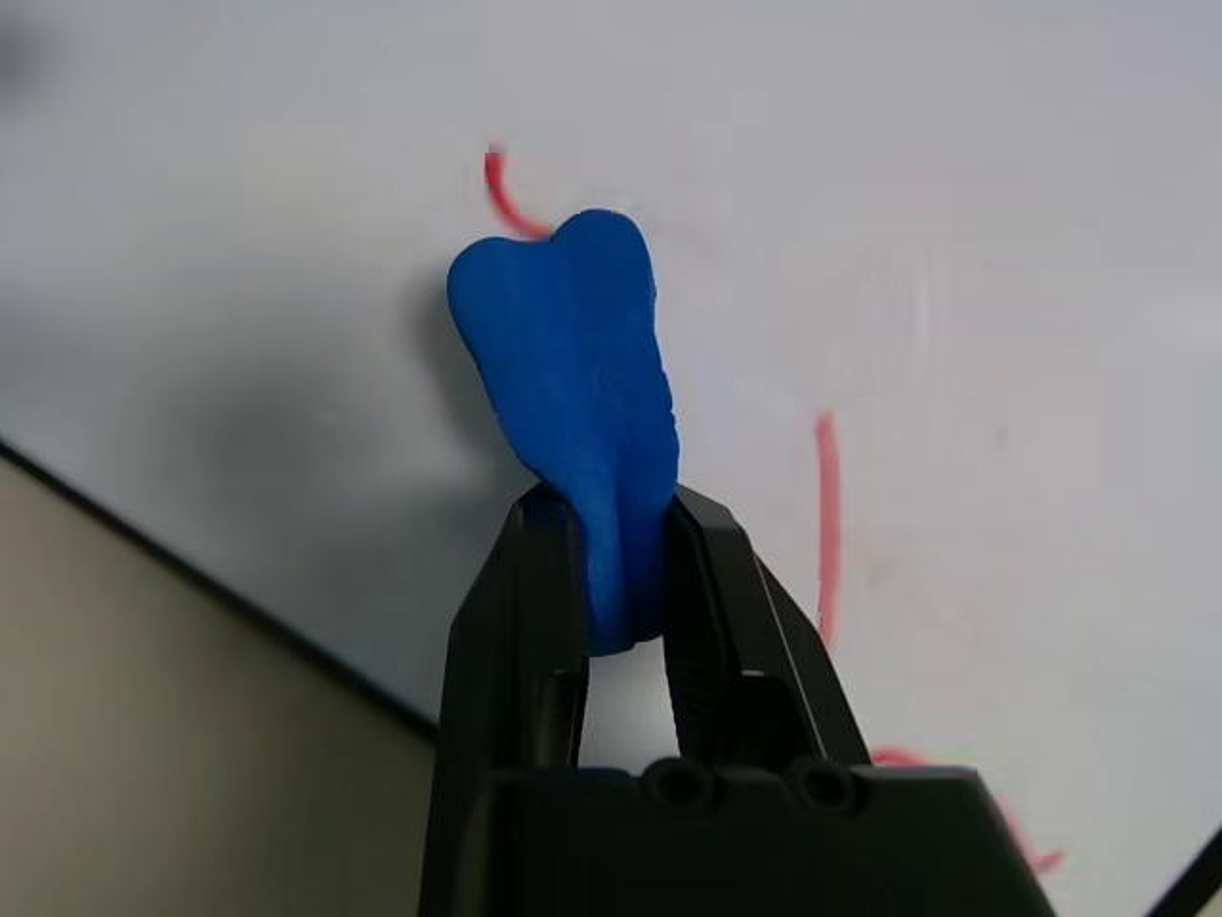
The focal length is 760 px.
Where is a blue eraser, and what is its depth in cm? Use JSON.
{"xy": [554, 316], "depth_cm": 11.9}
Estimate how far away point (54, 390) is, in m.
0.16
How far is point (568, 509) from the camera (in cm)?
11.0
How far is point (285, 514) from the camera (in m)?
0.16
